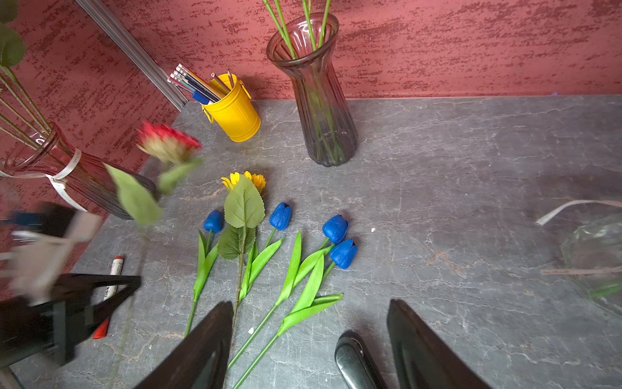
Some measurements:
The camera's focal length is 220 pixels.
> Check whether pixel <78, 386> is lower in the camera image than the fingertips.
Yes.
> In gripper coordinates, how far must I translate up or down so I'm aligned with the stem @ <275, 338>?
Down by 23.6 cm.
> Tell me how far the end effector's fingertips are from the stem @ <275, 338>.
27.5 cm.
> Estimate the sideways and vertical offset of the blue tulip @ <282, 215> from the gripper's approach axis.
Left by 4.5 cm, down by 11.7 cm.
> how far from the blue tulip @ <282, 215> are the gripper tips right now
28.6 cm.
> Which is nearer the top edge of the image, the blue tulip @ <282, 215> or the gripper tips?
The blue tulip @ <282, 215>.
